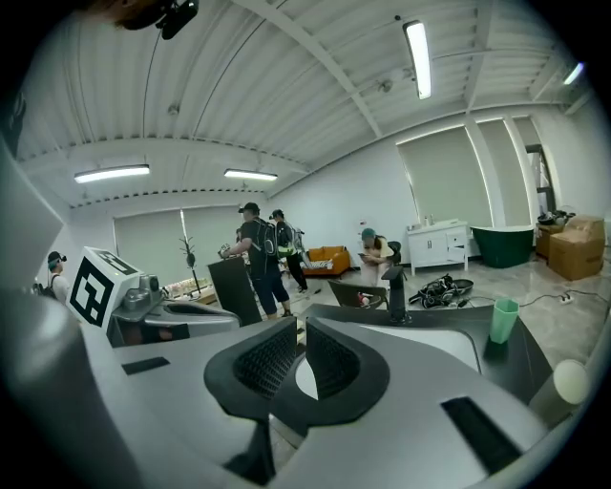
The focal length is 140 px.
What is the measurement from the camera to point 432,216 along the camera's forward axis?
2180 millimetres

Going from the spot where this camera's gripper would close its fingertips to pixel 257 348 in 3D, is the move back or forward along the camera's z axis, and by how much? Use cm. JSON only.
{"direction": "back", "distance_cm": 3.1}

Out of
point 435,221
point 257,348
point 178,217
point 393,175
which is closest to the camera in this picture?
point 257,348

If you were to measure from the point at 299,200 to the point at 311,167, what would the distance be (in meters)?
0.967

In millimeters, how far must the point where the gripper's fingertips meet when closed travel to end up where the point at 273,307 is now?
1711

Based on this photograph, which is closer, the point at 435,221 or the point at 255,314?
the point at 255,314

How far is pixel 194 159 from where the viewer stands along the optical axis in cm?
200.6

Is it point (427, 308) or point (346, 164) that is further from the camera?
point (346, 164)

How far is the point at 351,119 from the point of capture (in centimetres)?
196.6

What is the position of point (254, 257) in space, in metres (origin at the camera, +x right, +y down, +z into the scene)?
(-0.537, 0.136, 1.560)

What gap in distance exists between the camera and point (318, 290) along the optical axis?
2670 mm

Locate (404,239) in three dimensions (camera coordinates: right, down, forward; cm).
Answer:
(204.5, -11.9, 255.5)

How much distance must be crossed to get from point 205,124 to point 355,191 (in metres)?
3.004

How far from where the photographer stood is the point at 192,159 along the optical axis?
1966mm

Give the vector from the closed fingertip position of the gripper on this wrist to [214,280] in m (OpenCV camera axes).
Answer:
(-0.830, 0.280, 1.121)

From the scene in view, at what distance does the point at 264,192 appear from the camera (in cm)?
471.3

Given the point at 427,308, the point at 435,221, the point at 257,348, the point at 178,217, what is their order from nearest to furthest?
the point at 257,348, the point at 427,308, the point at 435,221, the point at 178,217

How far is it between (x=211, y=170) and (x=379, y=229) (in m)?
3.770

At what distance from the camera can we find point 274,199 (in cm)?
459.4

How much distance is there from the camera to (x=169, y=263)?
2672mm

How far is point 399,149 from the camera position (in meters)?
2.284

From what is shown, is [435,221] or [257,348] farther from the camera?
[435,221]

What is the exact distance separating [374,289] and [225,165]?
3338mm

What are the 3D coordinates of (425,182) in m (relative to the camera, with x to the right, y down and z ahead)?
(2.349, -1.194, 2.147)

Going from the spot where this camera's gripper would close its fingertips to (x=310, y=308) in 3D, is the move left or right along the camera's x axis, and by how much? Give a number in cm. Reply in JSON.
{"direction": "right", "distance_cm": 4.6}

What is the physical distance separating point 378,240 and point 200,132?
2.984 m

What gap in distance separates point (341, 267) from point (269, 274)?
6.331ft
